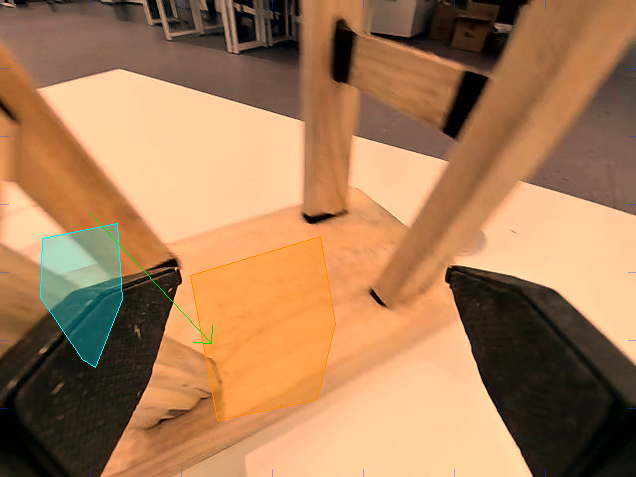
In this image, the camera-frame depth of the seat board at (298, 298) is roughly 194 mm.
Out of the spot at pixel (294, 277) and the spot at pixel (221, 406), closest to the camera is the spot at pixel (221, 406).
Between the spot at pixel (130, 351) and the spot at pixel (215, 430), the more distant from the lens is the spot at pixel (215, 430).
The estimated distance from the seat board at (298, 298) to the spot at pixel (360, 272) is 48 mm.
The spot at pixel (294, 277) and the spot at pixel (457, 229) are 109 mm apart.
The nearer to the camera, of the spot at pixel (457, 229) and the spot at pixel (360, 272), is the spot at pixel (457, 229).
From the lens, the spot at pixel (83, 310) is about 60 mm away.
